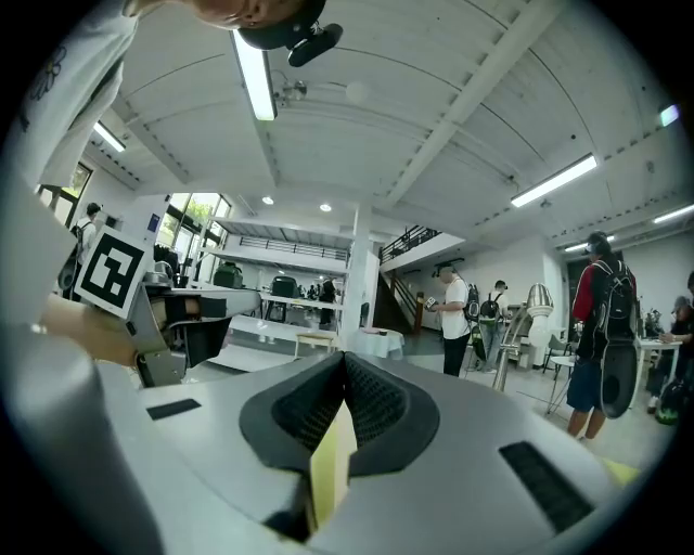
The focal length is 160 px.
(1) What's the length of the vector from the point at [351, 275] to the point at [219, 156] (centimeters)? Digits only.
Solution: 287
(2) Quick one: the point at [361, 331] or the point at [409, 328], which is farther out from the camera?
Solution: point at [409, 328]
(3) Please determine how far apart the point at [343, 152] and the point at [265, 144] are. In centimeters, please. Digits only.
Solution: 101
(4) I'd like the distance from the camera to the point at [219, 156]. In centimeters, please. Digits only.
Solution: 185
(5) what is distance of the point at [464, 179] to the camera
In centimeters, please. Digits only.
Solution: 181
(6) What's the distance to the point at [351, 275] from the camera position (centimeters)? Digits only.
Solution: 229
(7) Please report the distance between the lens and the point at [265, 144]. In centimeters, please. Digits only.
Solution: 160
